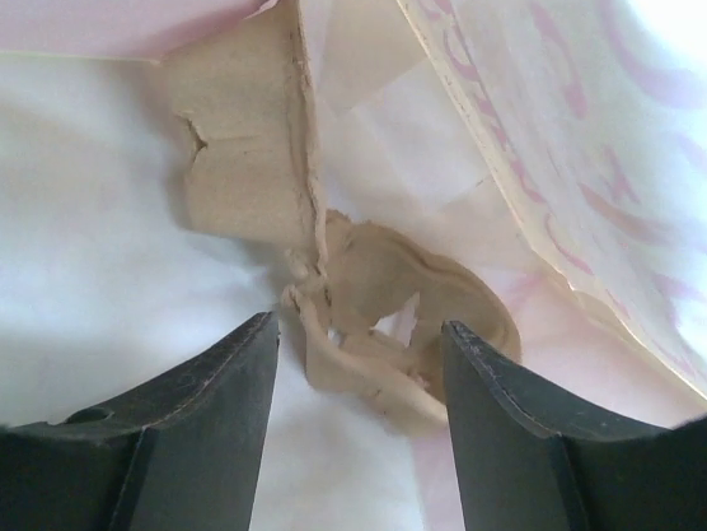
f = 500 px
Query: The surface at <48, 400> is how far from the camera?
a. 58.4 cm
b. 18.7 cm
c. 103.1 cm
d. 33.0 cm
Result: b.
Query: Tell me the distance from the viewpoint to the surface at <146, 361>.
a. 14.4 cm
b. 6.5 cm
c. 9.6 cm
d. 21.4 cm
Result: d.
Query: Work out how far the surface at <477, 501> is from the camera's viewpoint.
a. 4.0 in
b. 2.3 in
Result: a.
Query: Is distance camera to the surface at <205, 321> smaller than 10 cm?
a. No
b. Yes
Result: a.
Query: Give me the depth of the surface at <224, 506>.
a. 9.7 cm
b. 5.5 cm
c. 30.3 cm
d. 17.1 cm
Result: a.
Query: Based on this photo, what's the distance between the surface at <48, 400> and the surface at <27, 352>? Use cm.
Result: 2.0 cm.
